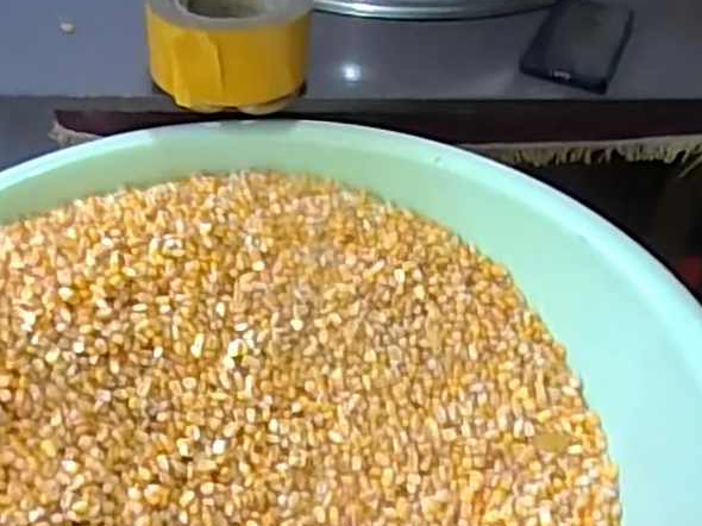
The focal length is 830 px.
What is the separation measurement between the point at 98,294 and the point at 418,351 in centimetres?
23.1

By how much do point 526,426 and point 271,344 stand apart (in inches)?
7.40

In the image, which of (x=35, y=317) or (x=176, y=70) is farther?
(x=176, y=70)

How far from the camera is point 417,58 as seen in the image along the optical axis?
1027 mm

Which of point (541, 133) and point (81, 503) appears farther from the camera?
point (541, 133)

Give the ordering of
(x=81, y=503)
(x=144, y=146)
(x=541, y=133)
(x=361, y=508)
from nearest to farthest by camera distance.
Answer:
1. (x=81, y=503)
2. (x=361, y=508)
3. (x=144, y=146)
4. (x=541, y=133)

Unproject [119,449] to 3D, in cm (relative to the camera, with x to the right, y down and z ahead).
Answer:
(-15.0, 12.0, 53.1)

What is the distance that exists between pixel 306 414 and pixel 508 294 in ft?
0.58

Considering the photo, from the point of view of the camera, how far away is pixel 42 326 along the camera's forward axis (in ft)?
1.77

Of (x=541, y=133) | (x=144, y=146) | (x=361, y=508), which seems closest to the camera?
(x=361, y=508)

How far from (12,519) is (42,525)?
17 mm

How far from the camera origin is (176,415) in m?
0.56

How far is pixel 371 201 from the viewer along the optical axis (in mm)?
659

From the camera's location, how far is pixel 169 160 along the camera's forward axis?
655 millimetres

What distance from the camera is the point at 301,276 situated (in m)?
0.62

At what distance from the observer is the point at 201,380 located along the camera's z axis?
1.871 feet

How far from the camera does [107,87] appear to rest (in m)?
0.64

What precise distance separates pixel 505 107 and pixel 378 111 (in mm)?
123

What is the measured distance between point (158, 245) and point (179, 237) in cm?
1.6

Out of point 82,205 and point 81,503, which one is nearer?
point 81,503

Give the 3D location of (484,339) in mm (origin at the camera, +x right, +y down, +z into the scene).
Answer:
(97, 56, 617)

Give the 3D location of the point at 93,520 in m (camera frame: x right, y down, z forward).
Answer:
(-0.158, 0.157, 0.503)

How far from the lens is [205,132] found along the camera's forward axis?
65.9 cm
